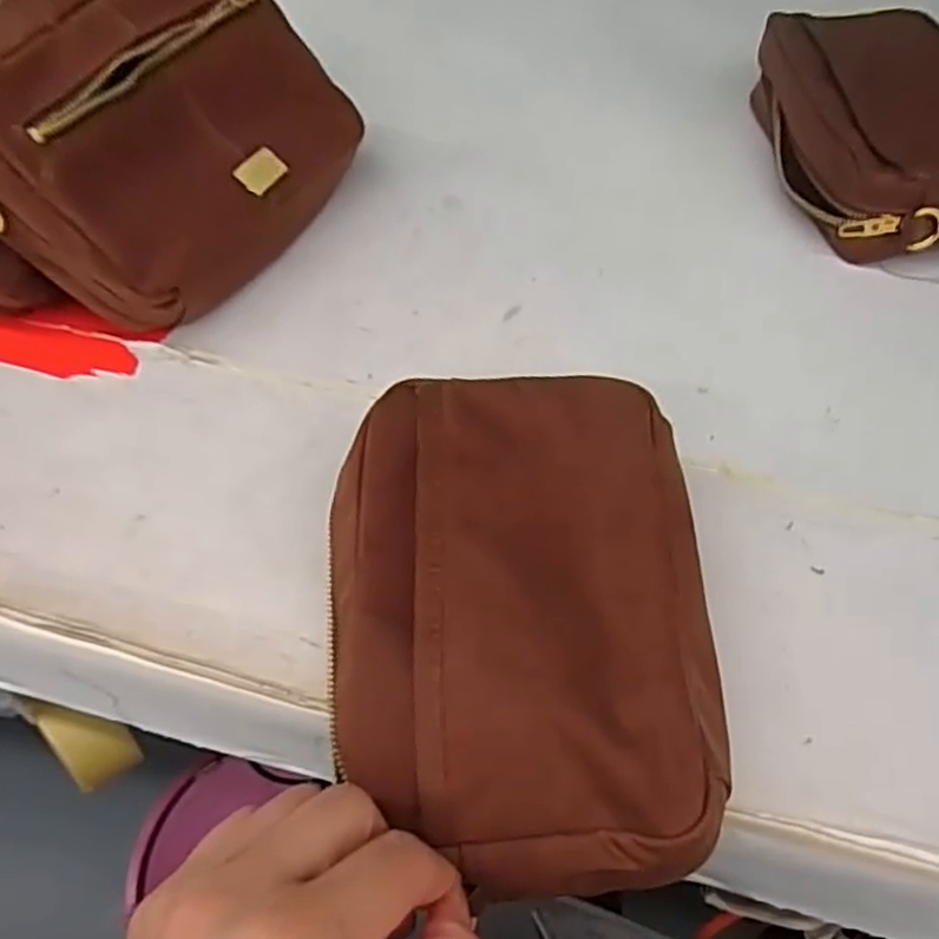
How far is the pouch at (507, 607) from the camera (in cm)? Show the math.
Endpoints: (530, 377), (530, 896)
True size: about 18.5 cm
Apparent size = 896 - 377 = 519 px
Focal length: about 790 px
Distance = focal length * true size / apparent size = 790 * 18.5 / 519 = 28.2 cm
